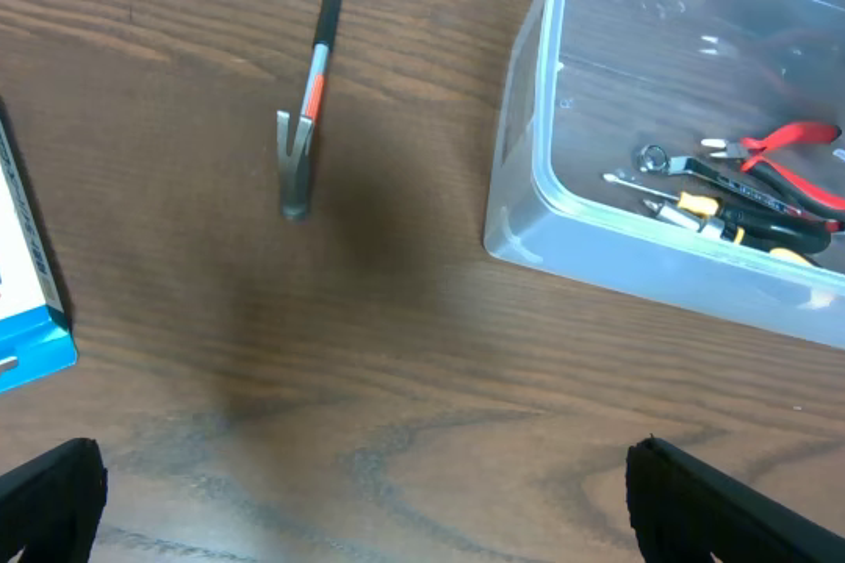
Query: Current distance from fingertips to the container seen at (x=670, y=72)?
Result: 38.2 cm in a straight line.
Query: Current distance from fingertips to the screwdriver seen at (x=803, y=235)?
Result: 34.7 cm in a straight line.
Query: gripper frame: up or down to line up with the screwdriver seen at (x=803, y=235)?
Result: It's down in the gripper's frame.
